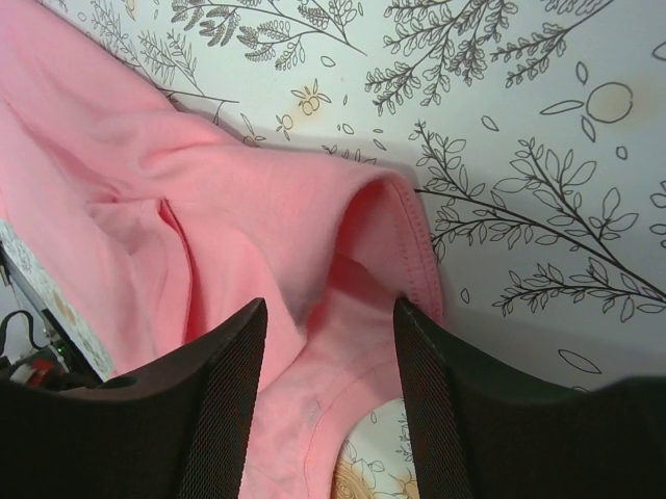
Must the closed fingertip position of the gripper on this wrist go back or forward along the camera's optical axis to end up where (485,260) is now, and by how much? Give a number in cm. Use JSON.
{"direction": "back", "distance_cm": 2.4}

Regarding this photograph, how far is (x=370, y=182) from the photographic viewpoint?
13.7 centimetres

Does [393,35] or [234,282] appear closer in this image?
[393,35]

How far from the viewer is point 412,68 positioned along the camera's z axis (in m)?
0.12

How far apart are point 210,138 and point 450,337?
5.73 inches

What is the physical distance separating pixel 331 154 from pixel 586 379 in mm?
110

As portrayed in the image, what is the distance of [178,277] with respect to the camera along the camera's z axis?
0.25 m

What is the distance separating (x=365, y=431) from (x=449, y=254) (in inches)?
4.14

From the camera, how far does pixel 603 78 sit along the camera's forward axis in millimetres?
92

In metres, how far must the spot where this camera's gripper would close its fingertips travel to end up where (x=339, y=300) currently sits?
0.02

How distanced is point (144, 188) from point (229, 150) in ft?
0.31

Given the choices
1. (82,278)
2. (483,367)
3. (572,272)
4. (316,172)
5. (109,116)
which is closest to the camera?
(483,367)

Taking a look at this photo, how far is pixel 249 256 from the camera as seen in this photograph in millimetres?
205

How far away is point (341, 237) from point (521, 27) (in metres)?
0.09

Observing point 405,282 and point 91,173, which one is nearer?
point 405,282

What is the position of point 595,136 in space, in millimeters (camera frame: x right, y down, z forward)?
(63, -28, 96)

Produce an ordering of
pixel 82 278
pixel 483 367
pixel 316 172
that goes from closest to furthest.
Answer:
pixel 483 367 → pixel 316 172 → pixel 82 278

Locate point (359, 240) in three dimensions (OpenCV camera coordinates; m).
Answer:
(0.010, -0.005, 0.151)

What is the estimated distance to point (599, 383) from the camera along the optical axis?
11.4cm

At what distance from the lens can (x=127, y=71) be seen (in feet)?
0.74

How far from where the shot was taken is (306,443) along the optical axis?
0.23 m

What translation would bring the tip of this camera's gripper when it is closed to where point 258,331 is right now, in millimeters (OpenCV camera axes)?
(-22, 5, -19)

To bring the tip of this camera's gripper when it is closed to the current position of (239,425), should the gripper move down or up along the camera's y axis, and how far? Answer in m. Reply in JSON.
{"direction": "down", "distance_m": 0.025}

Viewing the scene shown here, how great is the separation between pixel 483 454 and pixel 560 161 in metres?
0.08

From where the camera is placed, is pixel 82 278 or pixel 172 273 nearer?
pixel 172 273

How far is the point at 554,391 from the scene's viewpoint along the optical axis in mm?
68

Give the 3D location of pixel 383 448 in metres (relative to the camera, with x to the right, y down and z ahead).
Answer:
(0.023, 0.090, 0.188)
